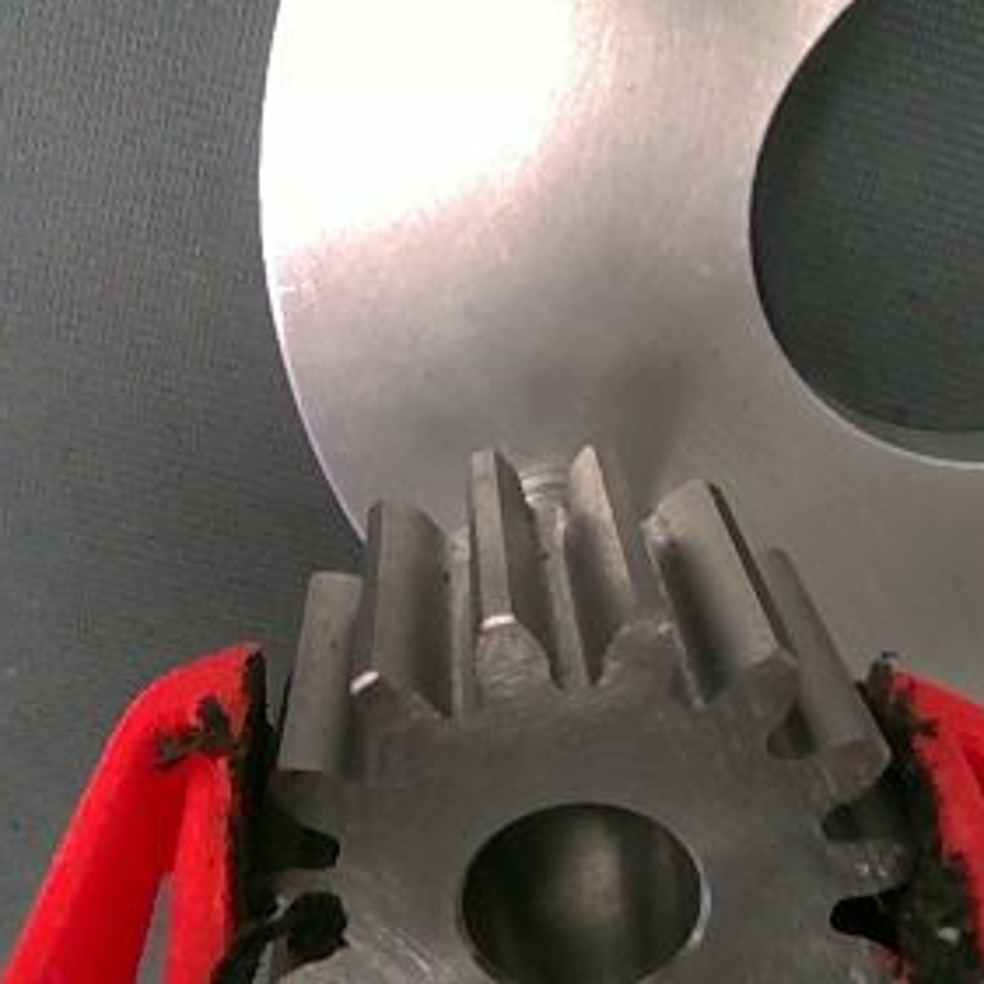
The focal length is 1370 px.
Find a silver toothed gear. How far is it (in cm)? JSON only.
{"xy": [579, 873], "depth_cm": 8.9}
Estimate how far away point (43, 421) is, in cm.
13.8
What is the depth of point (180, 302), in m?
0.133
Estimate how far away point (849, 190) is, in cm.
13.0
